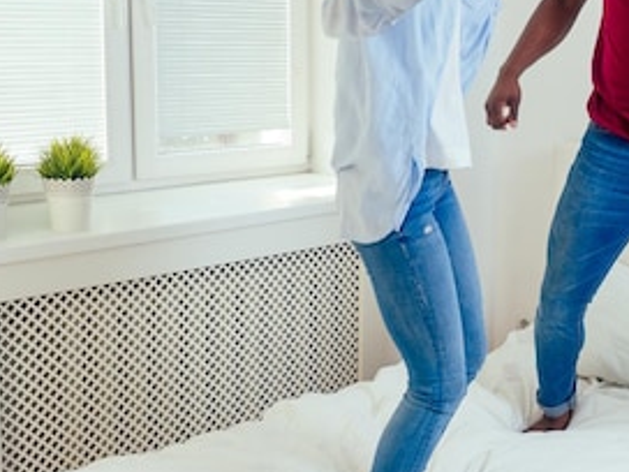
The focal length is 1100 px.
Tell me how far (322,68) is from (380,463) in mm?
1586

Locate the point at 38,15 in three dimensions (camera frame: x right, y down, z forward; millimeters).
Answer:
(-641, -516, 2600)

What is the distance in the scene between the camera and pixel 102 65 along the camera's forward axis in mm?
2718

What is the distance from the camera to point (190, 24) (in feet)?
9.38

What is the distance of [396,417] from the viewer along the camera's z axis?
5.67ft

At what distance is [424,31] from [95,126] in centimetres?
132

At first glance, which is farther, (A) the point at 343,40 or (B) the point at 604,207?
(B) the point at 604,207

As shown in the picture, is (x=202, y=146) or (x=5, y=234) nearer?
(x=5, y=234)

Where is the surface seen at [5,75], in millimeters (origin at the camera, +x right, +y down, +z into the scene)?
(-703, -370, 2572)

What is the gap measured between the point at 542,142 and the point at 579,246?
3.24ft

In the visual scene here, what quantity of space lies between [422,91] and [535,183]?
150 centimetres

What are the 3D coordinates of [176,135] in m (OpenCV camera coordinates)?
(-0.35, -0.26, 2.89)

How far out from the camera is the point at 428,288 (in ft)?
5.41

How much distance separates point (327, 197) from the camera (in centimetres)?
283

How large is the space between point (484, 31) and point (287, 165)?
1.38 meters

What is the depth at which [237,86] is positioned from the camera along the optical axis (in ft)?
9.76

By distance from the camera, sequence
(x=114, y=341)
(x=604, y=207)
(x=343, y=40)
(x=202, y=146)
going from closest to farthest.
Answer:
1. (x=343, y=40)
2. (x=604, y=207)
3. (x=114, y=341)
4. (x=202, y=146)

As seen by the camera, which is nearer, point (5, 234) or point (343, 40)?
point (343, 40)

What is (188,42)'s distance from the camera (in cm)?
287

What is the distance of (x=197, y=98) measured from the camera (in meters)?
2.90

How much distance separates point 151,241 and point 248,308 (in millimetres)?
343

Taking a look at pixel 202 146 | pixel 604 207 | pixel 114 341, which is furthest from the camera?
pixel 202 146

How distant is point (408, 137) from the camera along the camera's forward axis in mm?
1629
